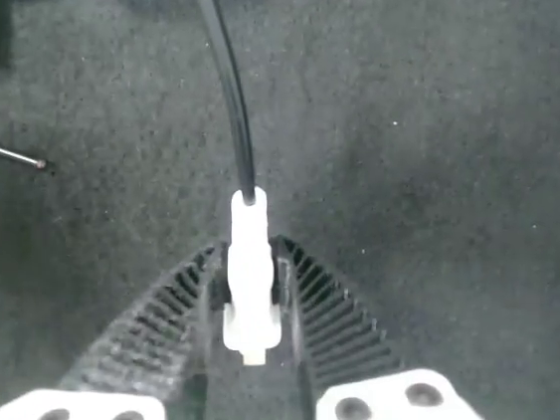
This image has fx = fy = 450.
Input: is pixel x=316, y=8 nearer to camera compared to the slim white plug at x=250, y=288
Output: no
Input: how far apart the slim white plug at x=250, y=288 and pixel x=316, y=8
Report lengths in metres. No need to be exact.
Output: Around 0.09 metres.
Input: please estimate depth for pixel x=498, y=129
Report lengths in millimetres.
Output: Maybe 142 millimetres.
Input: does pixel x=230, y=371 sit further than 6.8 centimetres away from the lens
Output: yes
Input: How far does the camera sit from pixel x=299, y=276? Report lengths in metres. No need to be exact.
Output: It's roughly 0.11 metres from the lens.
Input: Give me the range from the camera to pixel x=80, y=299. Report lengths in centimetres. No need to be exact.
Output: Approximately 17 centimetres.
